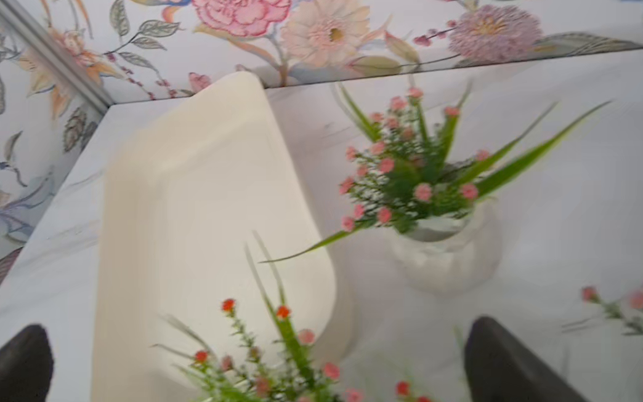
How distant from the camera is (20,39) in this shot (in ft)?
2.080

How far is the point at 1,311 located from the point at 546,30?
80.1 cm

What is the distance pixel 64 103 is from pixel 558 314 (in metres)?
0.824

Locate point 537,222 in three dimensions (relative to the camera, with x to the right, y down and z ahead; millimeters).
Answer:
(184, 13, 409)

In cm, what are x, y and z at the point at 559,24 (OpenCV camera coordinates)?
(24.0, -17.1, 44.7)

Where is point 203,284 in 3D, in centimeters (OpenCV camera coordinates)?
(-14.2, 8.9, 49.2)

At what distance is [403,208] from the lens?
0.292 meters

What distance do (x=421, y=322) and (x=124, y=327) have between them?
0.316 metres

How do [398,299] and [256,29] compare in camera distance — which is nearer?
[398,299]

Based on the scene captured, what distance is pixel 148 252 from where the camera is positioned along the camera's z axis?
546 millimetres

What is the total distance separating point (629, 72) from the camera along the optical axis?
44.3cm

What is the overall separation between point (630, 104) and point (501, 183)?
226mm

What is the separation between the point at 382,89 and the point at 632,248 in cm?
27.8

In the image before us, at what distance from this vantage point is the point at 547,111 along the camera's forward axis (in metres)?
0.454

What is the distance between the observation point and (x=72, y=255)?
59.7cm

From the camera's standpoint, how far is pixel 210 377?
26.1 centimetres

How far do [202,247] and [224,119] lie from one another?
6.94 inches

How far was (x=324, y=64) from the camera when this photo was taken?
0.562m

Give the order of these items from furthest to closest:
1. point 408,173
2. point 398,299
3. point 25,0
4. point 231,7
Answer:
point 25,0 > point 231,7 > point 398,299 > point 408,173

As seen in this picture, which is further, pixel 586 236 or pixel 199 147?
pixel 199 147

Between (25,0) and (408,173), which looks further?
(25,0)

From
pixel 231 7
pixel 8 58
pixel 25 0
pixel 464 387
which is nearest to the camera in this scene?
pixel 464 387

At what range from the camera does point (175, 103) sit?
70.8 cm
